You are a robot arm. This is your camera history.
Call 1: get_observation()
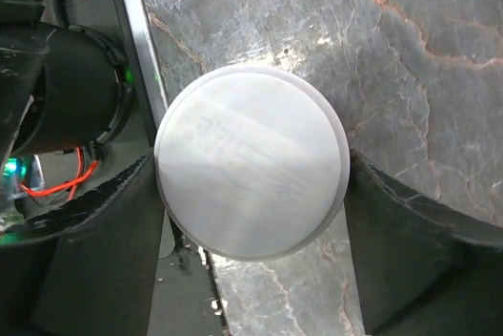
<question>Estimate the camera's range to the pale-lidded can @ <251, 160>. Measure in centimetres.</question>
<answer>About 12.2 cm from the camera.</answer>
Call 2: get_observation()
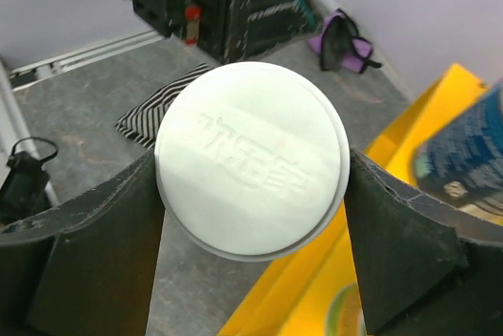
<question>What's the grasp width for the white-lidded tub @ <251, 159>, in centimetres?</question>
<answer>Something like 6.5 cm.</answer>
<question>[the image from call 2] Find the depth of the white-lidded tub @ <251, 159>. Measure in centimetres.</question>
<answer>12.0 cm or so.</answer>
